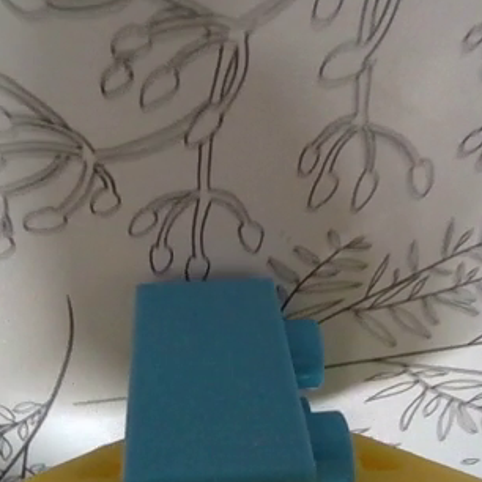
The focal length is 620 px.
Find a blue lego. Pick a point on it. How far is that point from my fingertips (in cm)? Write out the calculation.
Where the fingertips would meet: pixel (236, 465), depth ≈ 9.3 cm
Blue lego: pixel (235, 476), depth ≈ 6.5 cm
Forward = object depth − fingertip depth = 6.5 − 9.3 = -2.8 cm
Right of the fingertips ≈ 0.0 cm
Down from the fingertips ≈ -1.0 cm
Total distance = √(forward² + right² + down²) = √((-2.8)² + 0.0² + (-1.0)²) = 3.0 cm
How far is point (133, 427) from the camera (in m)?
0.07
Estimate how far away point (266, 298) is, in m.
0.08
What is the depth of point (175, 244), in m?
0.09
